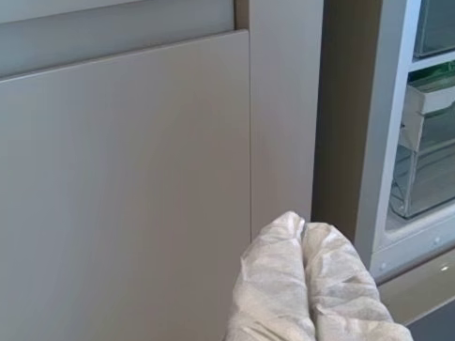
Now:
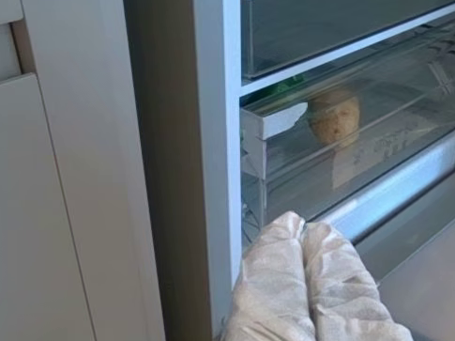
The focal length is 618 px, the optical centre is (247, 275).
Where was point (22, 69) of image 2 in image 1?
[237, 25]
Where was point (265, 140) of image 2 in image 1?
[423, 115]
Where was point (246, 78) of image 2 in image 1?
[416, 56]
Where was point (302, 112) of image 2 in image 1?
out of view
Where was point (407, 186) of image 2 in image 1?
out of view
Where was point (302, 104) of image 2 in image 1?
out of view
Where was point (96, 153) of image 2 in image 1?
[280, 107]
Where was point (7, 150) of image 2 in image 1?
[214, 94]
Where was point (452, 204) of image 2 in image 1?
out of view
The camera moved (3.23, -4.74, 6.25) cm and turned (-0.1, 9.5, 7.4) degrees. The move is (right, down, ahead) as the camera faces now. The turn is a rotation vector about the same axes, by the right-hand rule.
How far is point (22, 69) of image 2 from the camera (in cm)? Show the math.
Same point in image 1: (237, 25)
Lens distortion: small
Without the rotation = (237, 25) rotated by (0.1, -9.5, -7.4) degrees = (100, 29)
Shift in x = 100 - 22 = 78 px
Pixels from centre = 100 - 247 = -147 px
Depth = (focal length * move right - pixels from centre * move ahead) / shift = (618 * 3.23 - (-147) * 6.25) / 78 = (1996.14 - (-918.75)) / 78 = 2914.89 / 78 = 37.4 cm
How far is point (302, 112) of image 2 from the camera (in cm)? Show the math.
Same point in image 1: out of view, so can't triangulate
Estimated depth ~ 56.4 cm
